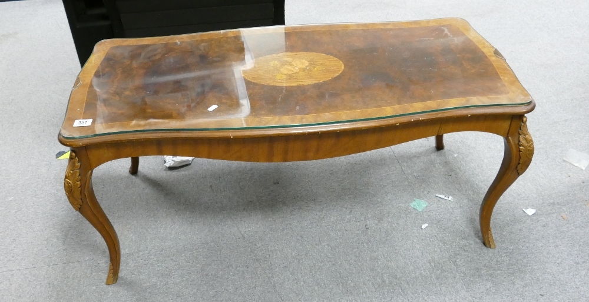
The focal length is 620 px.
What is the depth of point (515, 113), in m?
1.394
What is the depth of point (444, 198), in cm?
180.7
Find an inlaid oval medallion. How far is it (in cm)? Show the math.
Pixel: (294, 68)
Edge pixels: (242, 72), (342, 66)
Apparent size = sqrt((342 - 242)**2 + (72 - 66)**2) = 100 px
True size ~ 25.0 cm
Depth = focal length * true size / apparent size = 620 * 25.0 / 100 = 155.0 cm
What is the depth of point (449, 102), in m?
1.406
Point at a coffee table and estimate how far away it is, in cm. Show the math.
Pixel: (288, 99)
Edge pixels: (66, 117), (518, 85)
Apparent size = sqrt((518 - 66)**2 + (117 - 85)**2) = 453 px
True size ~ 106.1 cm
Depth = focal length * true size / apparent size = 620 * 106.1 / 453 = 145.2 cm
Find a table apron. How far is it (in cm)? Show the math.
Pixel: (294, 141)
Edge pixels: (88, 156), (509, 123)
Apparent size = sqrt((509 - 88)**2 + (156 - 123)**2) = 422 px
True size ~ 94.9 cm
Depth = focal length * true size / apparent size = 620 * 94.9 / 422 = 139.4 cm
